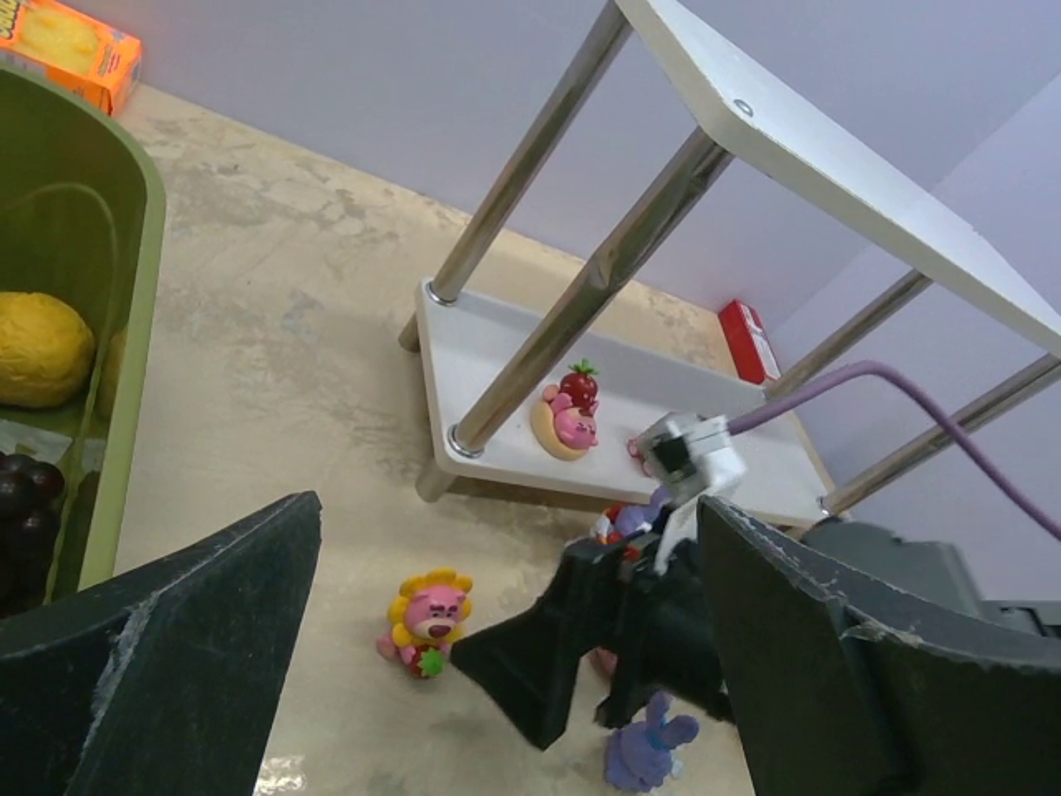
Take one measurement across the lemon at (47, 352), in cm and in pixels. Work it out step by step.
Actual span ~ 6.0 cm
Opposite edges: (47, 296), (47, 407)
Span in pixels = 407 - 296 = 111 px
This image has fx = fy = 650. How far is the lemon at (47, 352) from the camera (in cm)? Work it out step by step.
Distance = focal length * actual span / span in pixels = 650 * 6.0 / 111 = 35.1 cm
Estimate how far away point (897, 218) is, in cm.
37.6
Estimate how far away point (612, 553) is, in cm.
29.5
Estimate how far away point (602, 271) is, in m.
0.370
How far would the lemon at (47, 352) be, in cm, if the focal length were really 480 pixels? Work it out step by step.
Distance = focal length * actual span / span in pixels = 480 * 6.0 / 111 = 25.9 cm
